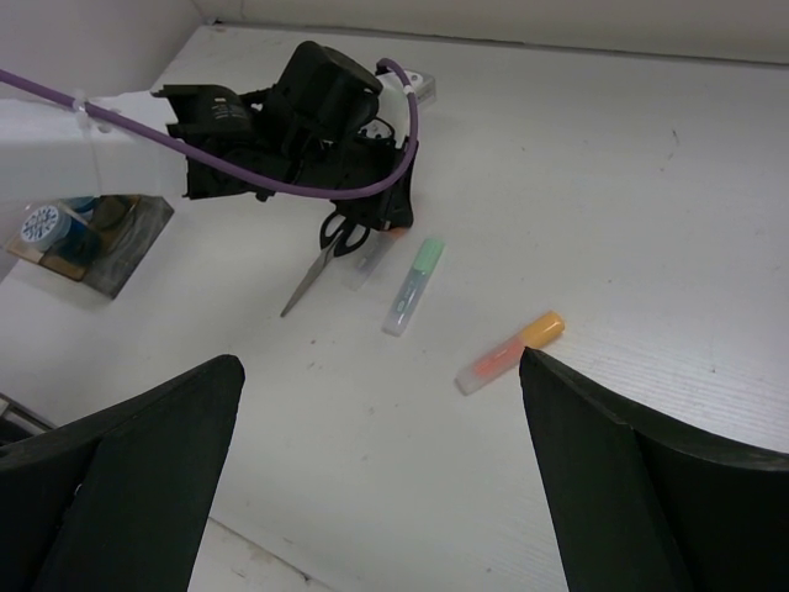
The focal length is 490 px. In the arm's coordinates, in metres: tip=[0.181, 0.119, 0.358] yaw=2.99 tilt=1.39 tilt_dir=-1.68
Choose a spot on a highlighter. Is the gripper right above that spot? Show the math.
Highlighter: pixel (535, 336)
Spot straight below the gripper: (482, 498)
Offset right in the image: about 0.066 m
Offset up in the image: about 0.144 m
Image right, in the arm's axes = (cos(yaw), sin(yaw)) = (cos(2.99), sin(2.99)) = (-0.989, 0.151)
Image up, in the arm's axes = (-sin(yaw), cos(yaw)) = (-0.151, -0.989)
Move = offset right * image right + offset up * image up = 0.066 * (-0.989, 0.151) + 0.144 * (-0.151, -0.989) = (-0.087, -0.132) m
Goal = tip + move = (0.181, 0.119) + (-0.087, -0.132) = (0.094, -0.013) m
Distance to move = sqrt((-0.087)^2 + (-0.132)^2) = 0.158 m
Lined up (within 0.02 m)? 0.158 >= 0.02, so no
